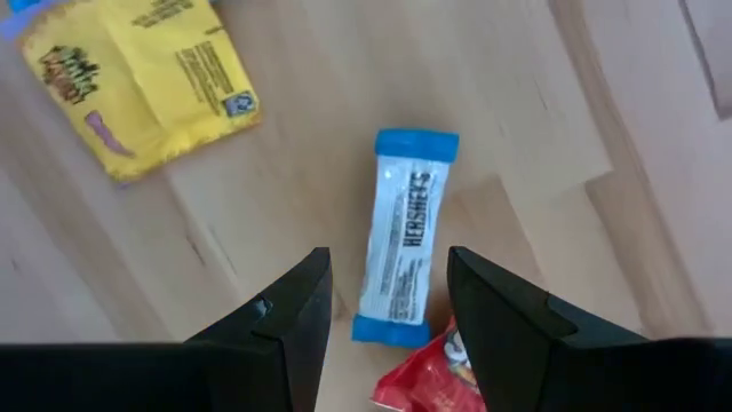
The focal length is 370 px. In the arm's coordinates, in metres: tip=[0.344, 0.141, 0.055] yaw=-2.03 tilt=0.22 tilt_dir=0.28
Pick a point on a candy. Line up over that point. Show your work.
Candy: pixel (406, 236)
Going straight down, the gripper lands at: (406, 229)
Offset right in the picture ~ -0.001 m
Offset up in the picture ~ -0.003 m
Picture right, in the arm's axes = (cos(yaw), sin(yaw)) = (cos(-2.03), sin(-2.03)) = (-0.443, -0.896)
Picture up, in the arm's axes = (-sin(yaw), cos(yaw)) = (0.896, -0.443)
Move = offset right * picture right + offset up * picture up = -0.001 * (-0.443, -0.896) + (-0.003) * (0.896, -0.443) = (-0.002, 0.002) m
Target = tip + move = (0.344, 0.141) + (-0.002, 0.002) = (0.342, 0.143) m
Distance to move = sqrt((-0.002)**2 + 0.002**2) = 0.003 m
Lined up before the move (within 0.02 m)? 0.003 < 0.02, so yes
